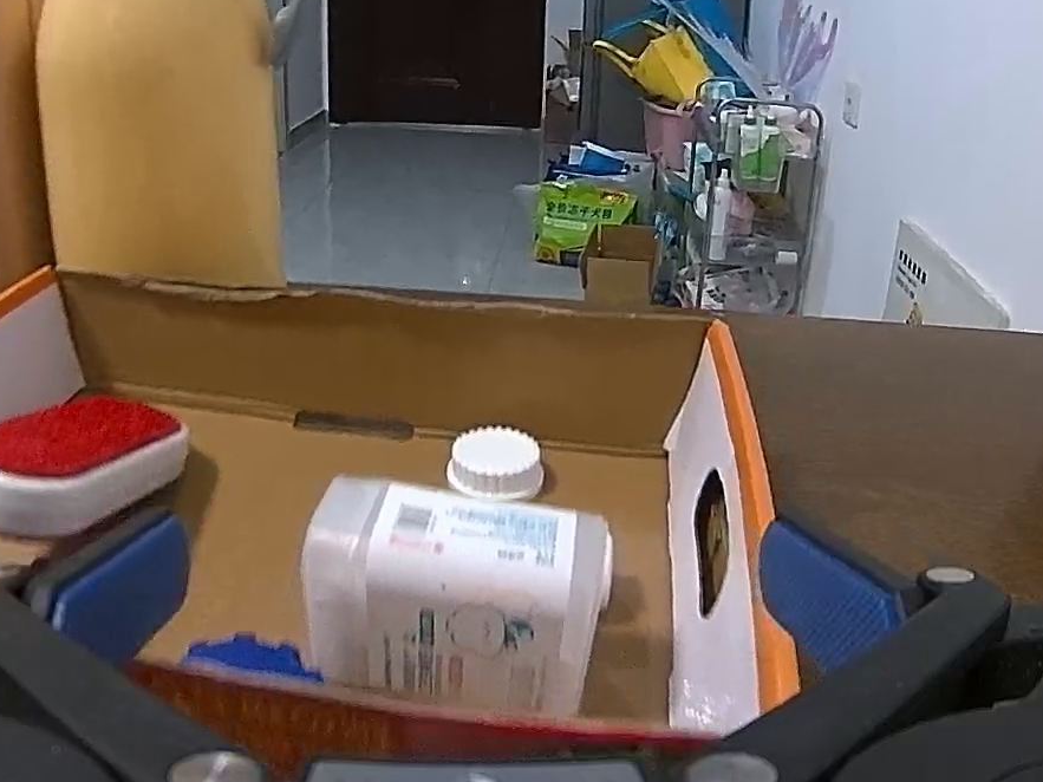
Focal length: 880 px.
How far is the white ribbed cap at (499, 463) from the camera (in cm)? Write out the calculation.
Physical span ≈ 4.0 cm
Opposite edges: (448, 463), (543, 463)
Apparent span = 543 - 448 = 95 px
Distance from the camera = focal length · physical span / apparent span = 880 · 4.0 / 95 = 37.1 cm
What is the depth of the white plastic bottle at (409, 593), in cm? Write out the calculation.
Physical span ≈ 8.3 cm
Opposite edges: (301, 578), (599, 620)
Apparent span = √((599 - 301)² + (620 - 578)²) = 301 px
Distance from the camera = focal length · physical span / apparent span = 880 · 8.3 / 301 = 24.3 cm
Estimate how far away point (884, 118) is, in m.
1.491
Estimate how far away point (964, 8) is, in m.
1.127
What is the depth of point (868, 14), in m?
1.564
